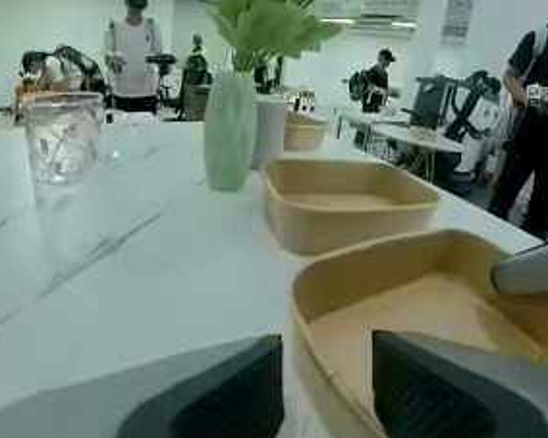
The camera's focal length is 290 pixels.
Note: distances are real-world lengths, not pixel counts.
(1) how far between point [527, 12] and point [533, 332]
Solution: Just about 4201 mm.
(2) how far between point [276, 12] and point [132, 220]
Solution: Just about 215 mm.
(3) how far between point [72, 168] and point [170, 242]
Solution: Just about 160 mm.
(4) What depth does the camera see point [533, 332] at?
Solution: 144 mm from the camera.
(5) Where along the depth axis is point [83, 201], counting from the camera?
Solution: I'd say 263 mm.
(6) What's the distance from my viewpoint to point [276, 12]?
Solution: It's 210 mm away.
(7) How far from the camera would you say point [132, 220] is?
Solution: Roughly 248 mm.
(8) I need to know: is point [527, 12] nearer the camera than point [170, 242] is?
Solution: no
